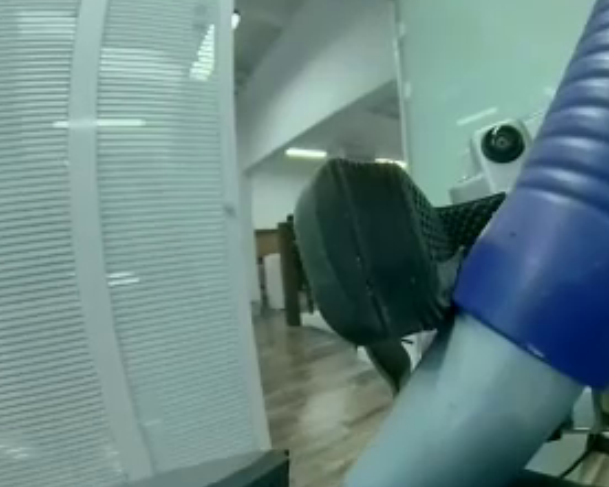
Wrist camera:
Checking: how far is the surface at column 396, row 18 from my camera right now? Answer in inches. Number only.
65.0
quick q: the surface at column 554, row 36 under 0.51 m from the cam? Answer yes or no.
No.
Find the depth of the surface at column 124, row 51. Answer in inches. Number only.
39.3
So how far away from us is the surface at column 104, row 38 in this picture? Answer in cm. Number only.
96.4
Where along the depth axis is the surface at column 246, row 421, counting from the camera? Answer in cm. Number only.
115.2
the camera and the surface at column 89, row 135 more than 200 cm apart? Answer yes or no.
No.
